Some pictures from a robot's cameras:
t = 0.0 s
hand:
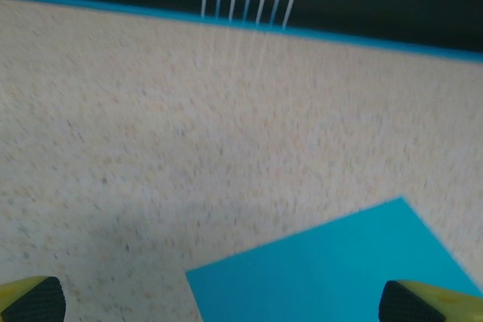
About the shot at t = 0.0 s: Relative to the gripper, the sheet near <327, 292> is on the right.
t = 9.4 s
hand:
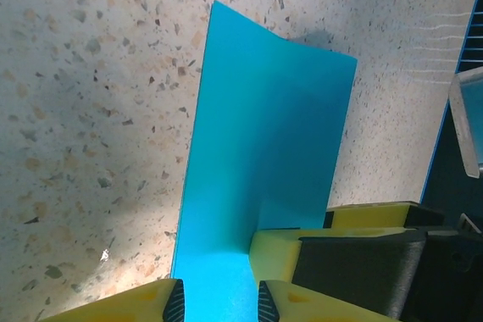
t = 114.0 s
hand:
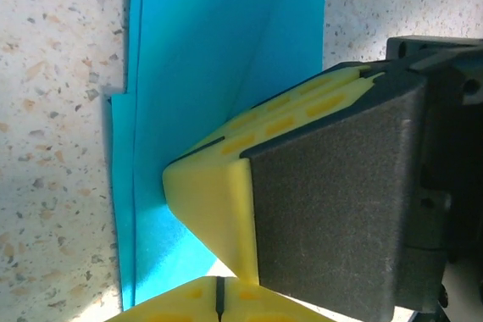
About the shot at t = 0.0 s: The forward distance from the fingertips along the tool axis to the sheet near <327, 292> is 88 mm.
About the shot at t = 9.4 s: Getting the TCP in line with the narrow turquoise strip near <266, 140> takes 19 mm right and 21 mm up.
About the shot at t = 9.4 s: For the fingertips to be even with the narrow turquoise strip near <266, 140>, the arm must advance 66 mm.
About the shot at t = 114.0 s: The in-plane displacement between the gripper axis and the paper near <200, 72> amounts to 7 mm left and 53 mm up.
